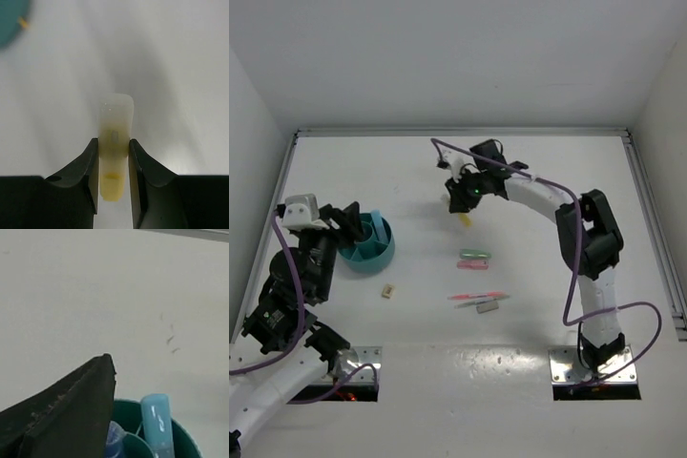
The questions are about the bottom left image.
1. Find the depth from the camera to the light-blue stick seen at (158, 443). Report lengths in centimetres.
Around 37.4 centimetres.
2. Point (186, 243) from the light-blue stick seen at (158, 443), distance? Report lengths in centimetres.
Best guess: 38.9 centimetres.
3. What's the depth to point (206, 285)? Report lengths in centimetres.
Its depth is about 62.4 centimetres.
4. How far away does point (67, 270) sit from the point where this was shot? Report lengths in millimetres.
627 millimetres or so.
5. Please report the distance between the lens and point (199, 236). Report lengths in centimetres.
69.1 centimetres from the camera.
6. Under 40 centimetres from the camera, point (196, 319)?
no
